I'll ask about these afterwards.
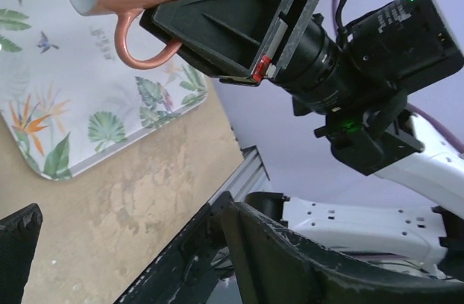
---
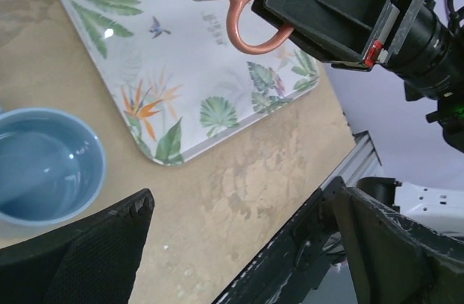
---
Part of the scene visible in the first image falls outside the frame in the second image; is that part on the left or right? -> Right.
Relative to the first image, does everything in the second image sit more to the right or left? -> Right.
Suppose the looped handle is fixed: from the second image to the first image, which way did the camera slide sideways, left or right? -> Right.
